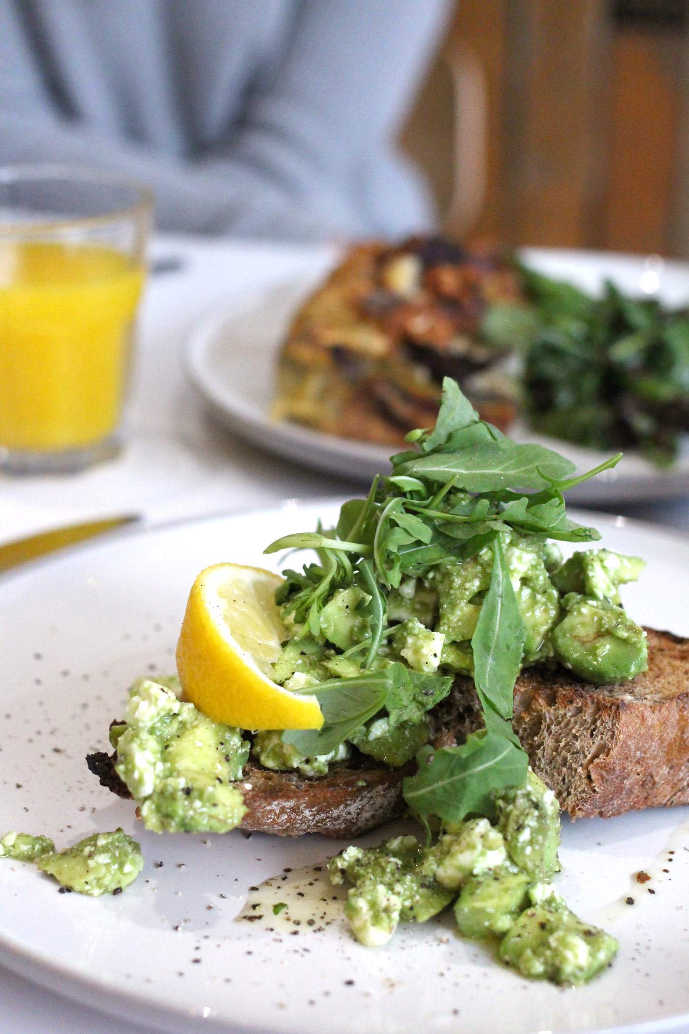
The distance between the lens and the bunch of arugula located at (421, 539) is 49.1 cm.
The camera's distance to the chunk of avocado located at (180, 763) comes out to 46.2 cm.
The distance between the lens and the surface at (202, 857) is 48.3 cm.
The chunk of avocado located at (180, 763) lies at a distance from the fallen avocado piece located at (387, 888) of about 6.5 cm.
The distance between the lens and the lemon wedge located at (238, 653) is 48.1 cm.
